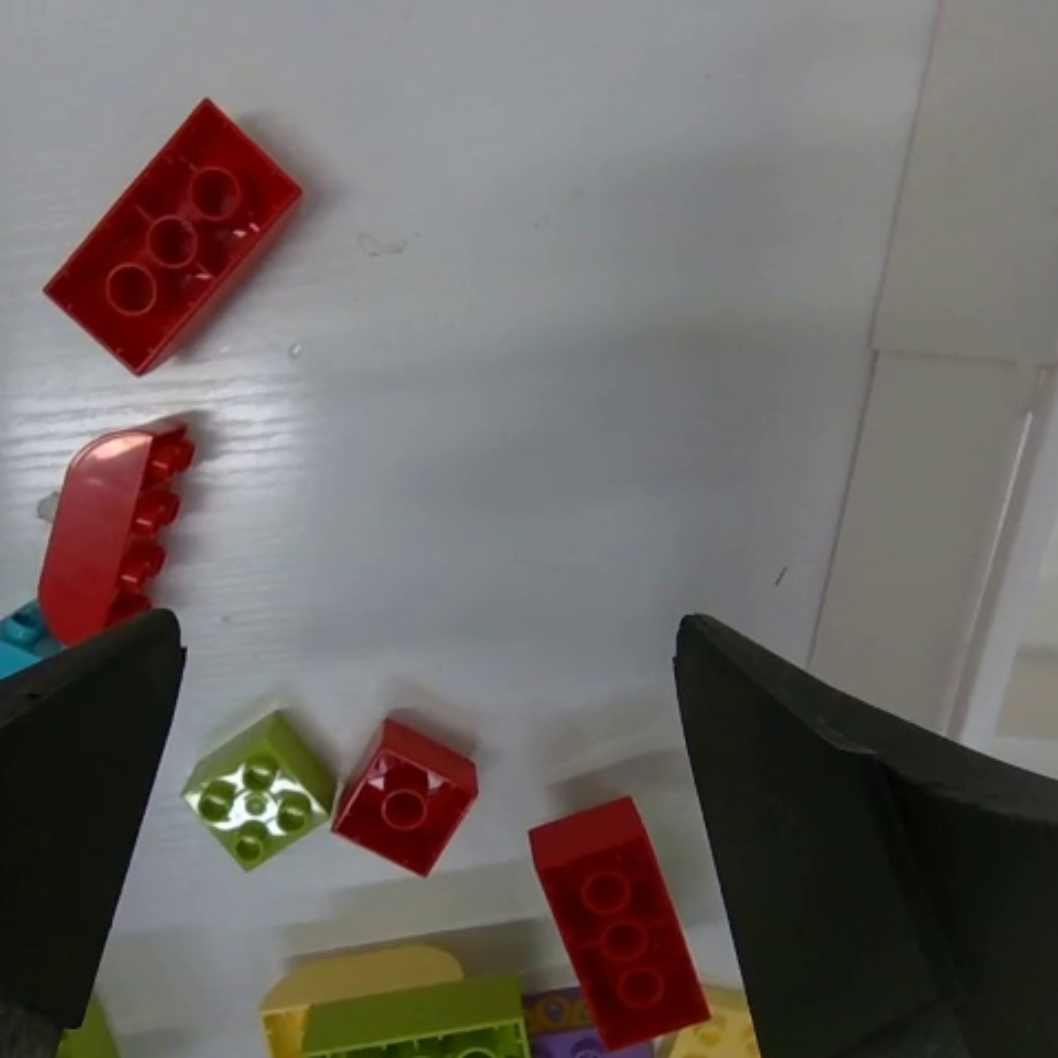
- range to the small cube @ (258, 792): 24.7 cm.
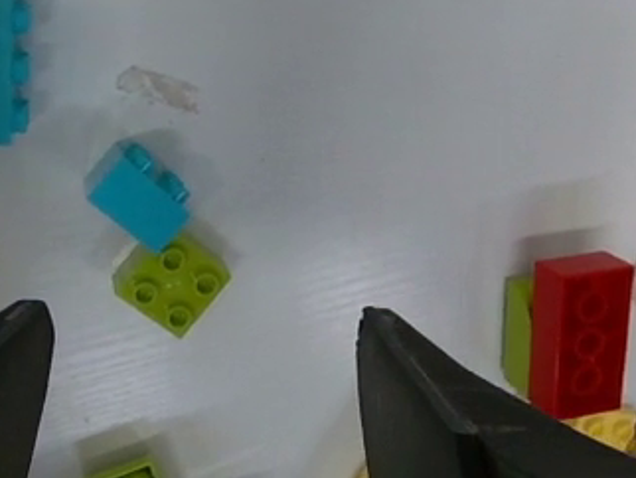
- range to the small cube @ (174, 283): 28.8 cm.
